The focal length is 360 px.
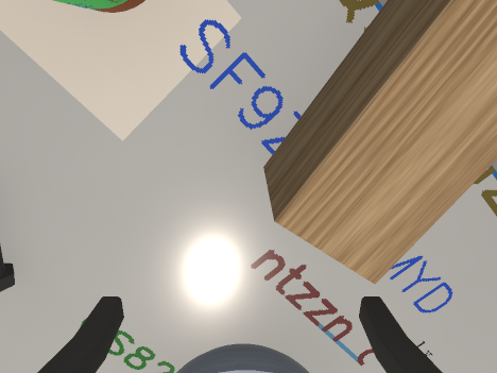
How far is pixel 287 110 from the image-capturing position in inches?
5.73

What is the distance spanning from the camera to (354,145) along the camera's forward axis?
9.7cm

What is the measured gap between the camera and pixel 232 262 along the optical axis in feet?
0.561

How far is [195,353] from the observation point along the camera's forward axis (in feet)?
0.627

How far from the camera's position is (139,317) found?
0.181 metres

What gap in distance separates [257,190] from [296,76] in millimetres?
50

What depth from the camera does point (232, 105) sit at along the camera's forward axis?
14.4cm

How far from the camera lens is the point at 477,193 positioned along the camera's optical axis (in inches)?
6.33

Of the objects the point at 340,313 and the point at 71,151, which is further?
the point at 340,313

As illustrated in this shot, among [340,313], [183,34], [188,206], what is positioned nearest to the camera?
[183,34]

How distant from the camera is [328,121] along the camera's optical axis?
4.45 inches

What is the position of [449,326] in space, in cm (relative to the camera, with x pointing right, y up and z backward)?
(10.7, -7.5, -18.9)

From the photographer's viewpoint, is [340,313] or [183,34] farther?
[340,313]

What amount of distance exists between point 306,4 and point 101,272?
0.478 ft

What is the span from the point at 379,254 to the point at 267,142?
0.065m

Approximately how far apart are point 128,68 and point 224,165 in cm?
5.3

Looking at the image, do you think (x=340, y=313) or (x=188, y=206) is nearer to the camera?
(x=188, y=206)

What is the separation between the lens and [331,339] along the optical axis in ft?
0.623

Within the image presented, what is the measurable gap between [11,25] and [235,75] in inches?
3.24

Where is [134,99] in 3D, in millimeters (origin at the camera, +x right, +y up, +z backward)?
(-45, 34, -143)

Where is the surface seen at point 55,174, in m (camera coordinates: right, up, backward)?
(-0.081, 0.005, -0.153)

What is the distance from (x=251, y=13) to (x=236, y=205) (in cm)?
7.7

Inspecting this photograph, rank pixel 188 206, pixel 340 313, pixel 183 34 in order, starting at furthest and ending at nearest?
pixel 340 313
pixel 188 206
pixel 183 34
